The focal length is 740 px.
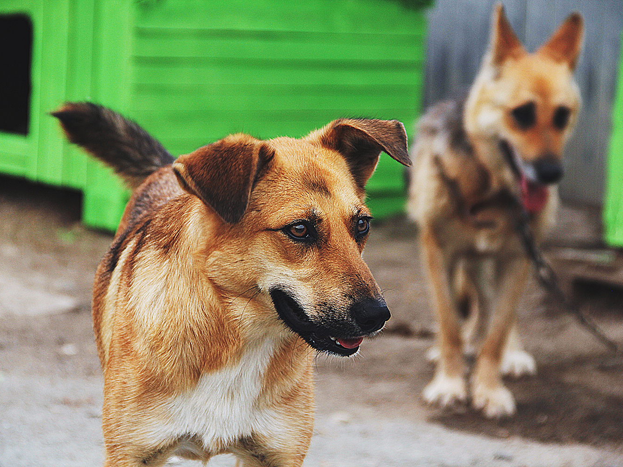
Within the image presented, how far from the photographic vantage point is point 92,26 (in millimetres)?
6576

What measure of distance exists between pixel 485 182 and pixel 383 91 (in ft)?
11.9

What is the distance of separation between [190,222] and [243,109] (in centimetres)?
490

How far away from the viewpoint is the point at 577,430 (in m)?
3.81

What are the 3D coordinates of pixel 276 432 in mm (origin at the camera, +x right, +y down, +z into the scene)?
(-103, 591, 2211)

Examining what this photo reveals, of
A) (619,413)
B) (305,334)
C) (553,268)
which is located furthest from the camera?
(553,268)

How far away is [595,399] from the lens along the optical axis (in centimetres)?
416

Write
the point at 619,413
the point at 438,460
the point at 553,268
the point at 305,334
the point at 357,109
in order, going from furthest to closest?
the point at 357,109
the point at 553,268
the point at 619,413
the point at 438,460
the point at 305,334

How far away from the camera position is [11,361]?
4201 millimetres

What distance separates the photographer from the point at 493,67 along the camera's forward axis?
14.3 feet

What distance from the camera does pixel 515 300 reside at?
422cm

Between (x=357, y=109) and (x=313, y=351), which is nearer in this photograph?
(x=313, y=351)

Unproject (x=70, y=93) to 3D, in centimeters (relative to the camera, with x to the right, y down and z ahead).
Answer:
(-219, -128, 679)

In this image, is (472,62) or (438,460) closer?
(438,460)

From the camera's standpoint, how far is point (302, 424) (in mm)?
2259

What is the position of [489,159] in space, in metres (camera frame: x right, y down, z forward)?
(1.03, -0.43, 4.30)

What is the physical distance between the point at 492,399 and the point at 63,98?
4762 millimetres

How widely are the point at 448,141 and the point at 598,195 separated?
174 inches

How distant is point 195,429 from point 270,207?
2.23 feet

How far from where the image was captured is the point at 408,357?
4.82m

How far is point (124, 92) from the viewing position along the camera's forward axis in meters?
6.38

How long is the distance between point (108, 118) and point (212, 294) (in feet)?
4.23

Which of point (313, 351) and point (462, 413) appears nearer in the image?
point (313, 351)
